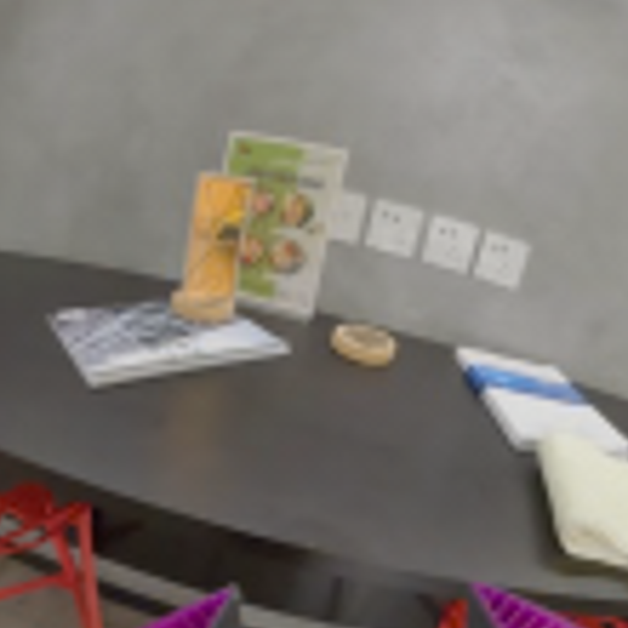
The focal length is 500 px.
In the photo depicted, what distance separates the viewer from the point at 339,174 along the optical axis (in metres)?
0.82

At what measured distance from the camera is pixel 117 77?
0.88 m

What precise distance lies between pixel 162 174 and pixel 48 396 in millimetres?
555

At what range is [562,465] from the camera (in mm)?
487

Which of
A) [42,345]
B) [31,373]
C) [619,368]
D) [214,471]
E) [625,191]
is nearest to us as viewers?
[214,471]

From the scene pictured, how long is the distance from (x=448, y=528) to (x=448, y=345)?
54.5 cm

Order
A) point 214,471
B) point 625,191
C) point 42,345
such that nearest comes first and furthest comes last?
point 214,471, point 42,345, point 625,191

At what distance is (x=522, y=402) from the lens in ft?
2.27

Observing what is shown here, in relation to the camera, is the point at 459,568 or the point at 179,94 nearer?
the point at 459,568

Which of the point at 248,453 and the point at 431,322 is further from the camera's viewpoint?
the point at 431,322

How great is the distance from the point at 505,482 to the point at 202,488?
0.34 metres

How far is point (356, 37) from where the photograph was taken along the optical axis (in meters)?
0.80

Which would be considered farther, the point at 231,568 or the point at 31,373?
the point at 231,568

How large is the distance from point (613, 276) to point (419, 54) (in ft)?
1.81

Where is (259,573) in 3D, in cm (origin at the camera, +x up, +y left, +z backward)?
(-67.1, 15.1, -117.9)

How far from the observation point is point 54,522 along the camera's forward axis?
24.84 inches

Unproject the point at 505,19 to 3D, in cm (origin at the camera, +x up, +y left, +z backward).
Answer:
(56.4, -33.4, -75.5)

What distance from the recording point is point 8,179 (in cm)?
96.2

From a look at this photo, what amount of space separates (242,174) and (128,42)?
404 millimetres

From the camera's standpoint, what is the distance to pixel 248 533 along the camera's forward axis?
0.38 m

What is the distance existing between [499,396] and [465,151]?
1.438ft

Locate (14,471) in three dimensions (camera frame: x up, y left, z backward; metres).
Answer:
(-0.137, 0.293, -0.401)

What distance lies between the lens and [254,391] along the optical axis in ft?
2.01
